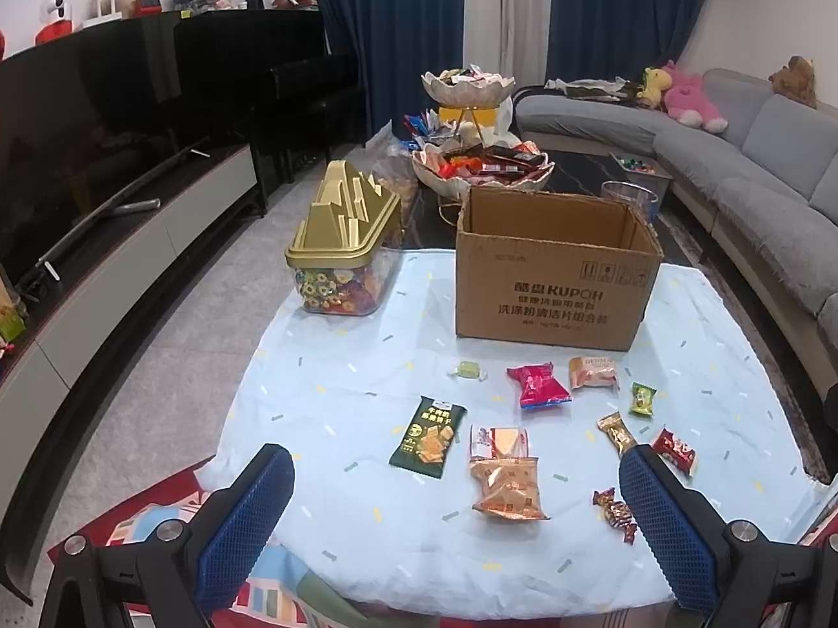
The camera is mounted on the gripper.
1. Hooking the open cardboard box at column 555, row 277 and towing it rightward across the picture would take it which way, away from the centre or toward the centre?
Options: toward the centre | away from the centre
away from the centre
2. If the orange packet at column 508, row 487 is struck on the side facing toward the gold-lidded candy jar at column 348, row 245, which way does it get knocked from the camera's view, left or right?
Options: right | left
right
